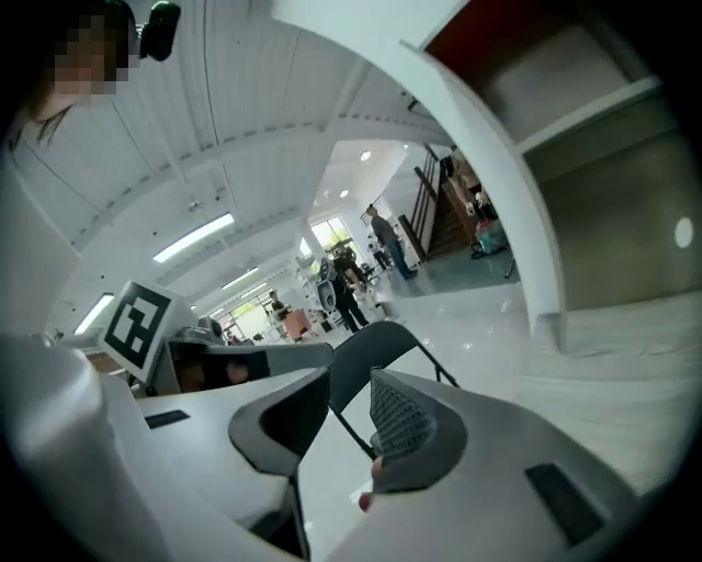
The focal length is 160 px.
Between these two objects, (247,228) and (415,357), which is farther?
(247,228)

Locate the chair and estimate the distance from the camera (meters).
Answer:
[373,349], 0.644 meters

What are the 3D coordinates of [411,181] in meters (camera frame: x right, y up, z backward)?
(1.746, 2.990, -4.172)

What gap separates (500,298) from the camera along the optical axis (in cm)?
123.4

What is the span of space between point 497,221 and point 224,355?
2.73 m

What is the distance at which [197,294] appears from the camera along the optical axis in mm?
3284

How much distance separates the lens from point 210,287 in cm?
340.8

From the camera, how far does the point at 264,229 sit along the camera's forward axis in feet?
9.80

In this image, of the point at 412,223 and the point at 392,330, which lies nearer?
the point at 392,330

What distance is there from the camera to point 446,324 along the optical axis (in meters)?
1.71

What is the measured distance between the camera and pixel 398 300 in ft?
8.45

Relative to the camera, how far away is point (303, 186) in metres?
2.69

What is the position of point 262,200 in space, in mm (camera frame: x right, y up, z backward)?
(-1485, 1427, -2412)

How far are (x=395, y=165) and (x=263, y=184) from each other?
148.35 inches

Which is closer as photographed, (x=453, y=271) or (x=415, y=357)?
(x=415, y=357)

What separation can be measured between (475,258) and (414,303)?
117.3cm

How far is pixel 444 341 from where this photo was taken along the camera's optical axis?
149.1 cm

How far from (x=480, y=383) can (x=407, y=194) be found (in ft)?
14.99
